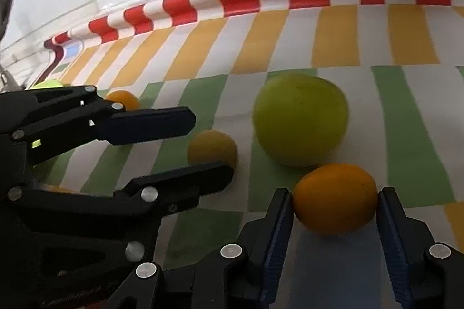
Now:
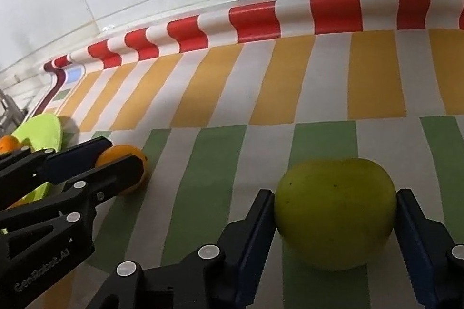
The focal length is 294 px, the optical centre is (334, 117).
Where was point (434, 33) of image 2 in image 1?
[392, 7]
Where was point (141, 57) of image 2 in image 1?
[137, 32]
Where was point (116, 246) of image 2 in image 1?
[110, 172]
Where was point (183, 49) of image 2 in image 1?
[175, 23]
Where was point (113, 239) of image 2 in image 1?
[108, 167]
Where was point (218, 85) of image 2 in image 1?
[205, 49]
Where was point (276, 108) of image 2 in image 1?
[253, 63]
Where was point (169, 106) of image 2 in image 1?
[162, 66]
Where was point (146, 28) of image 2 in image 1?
[144, 5]
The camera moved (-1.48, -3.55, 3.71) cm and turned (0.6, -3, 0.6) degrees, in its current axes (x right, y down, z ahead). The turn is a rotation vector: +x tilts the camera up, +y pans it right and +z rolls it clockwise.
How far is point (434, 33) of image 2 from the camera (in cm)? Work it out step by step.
Match in image 1: (392, 7)
Lens distortion: too large to triangulate
Depth ≈ 24.8 cm
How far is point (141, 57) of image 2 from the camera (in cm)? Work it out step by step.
Match in image 1: (137, 32)
Lens distortion: too large to triangulate
Depth ≈ 28.0 cm
